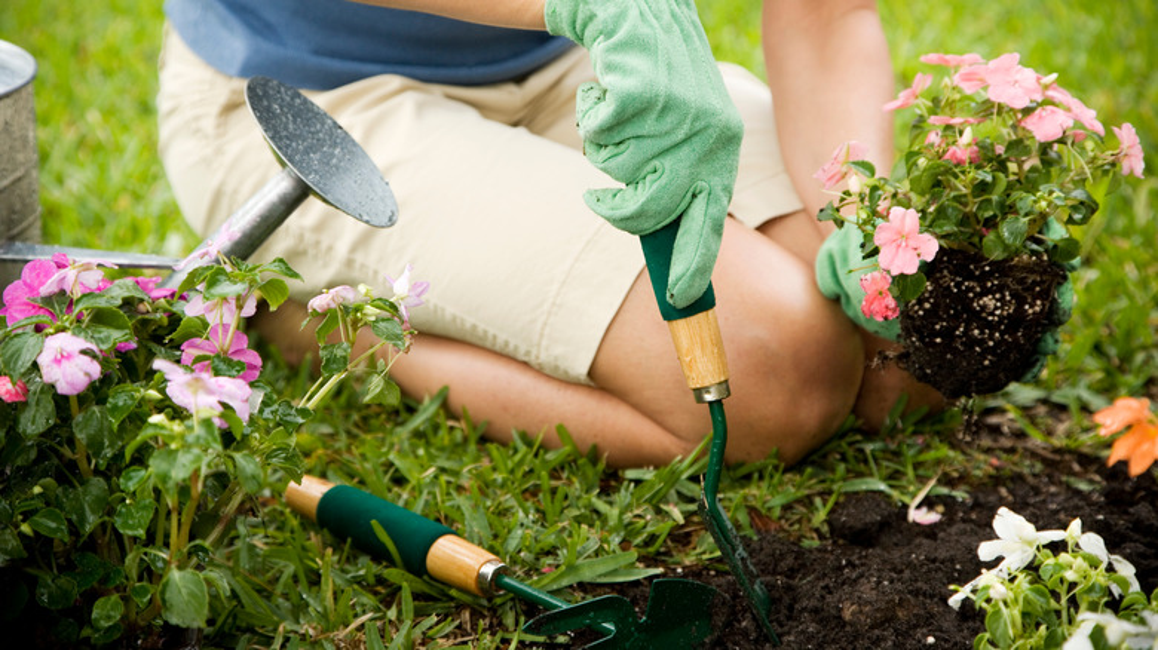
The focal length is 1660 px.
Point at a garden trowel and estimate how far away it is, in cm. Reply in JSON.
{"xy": [711, 394], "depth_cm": 99.5}
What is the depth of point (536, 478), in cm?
117.5
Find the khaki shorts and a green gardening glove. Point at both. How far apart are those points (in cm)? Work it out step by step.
Khaki shorts: pixel (452, 198), depth ~ 119.6 cm
Green gardening glove: pixel (848, 279), depth ~ 111.7 cm
Difference in the image plane ~ 27.9 cm
Depth difference = 119.6 - 111.7 = 7.9 cm
Distance = sqrt(difference in the image plane**2 + depth difference**2) = sqrt(27.9**2 + 7.9**2) = 29.0 cm
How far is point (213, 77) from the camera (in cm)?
125.3
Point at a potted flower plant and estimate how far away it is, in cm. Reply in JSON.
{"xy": [971, 220], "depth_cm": 102.5}
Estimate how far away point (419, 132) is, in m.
1.22
